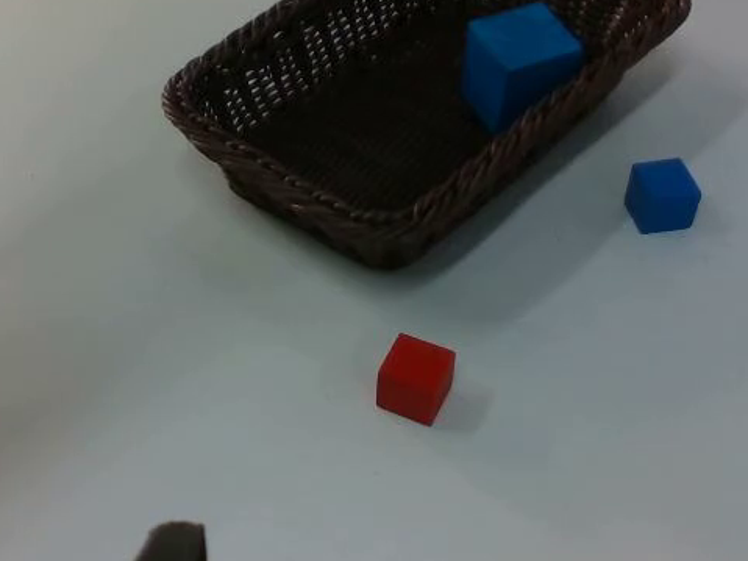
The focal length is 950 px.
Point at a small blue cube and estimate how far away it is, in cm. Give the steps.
Location: (662, 194)
Edges: (624, 200), (700, 192)
Apparent size = √((700 - 624)² + (200 - 192)²) = 76 px
Physical size ≈ 4.0 cm
Distance = focal length · physical size / apparent size = 950 · 4.0 / 76 = 50.0 cm
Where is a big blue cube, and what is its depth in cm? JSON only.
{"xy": [517, 64], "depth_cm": 54.5}
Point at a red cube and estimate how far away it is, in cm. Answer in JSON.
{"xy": [416, 378], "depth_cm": 45.1}
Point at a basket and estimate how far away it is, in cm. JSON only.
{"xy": [280, 186], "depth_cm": 49.8}
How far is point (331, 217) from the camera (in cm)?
48.1
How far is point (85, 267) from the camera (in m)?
0.56
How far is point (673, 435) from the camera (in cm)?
45.3
